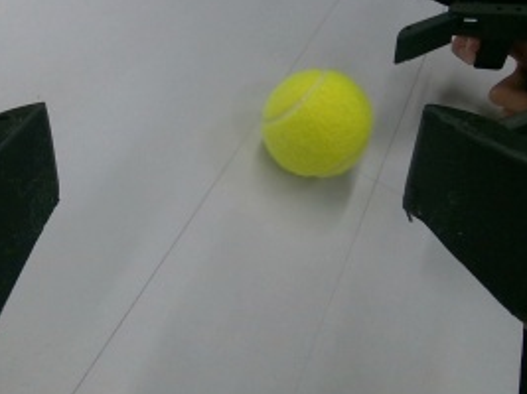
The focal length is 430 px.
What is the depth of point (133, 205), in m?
0.254
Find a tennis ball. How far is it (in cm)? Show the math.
Location: (316, 123)
Edges: (263, 123), (372, 123)
Size in the image = 372 - 263 = 109 px
Actual size ~ 6.3 cm
Depth = focal length * actual size / size in the image = 430 * 6.3 / 109 = 24.9 cm
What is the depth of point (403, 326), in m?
0.242
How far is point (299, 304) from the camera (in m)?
0.239
